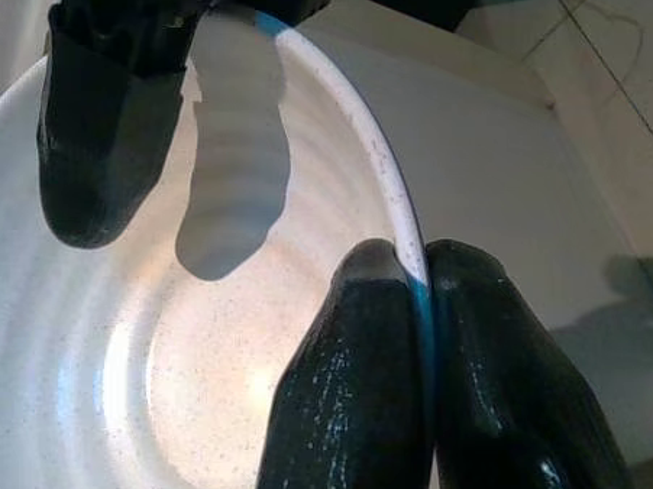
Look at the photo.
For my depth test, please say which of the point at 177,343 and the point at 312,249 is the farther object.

the point at 177,343

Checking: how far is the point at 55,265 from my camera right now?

about 17.6cm

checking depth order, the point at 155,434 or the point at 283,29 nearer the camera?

the point at 283,29

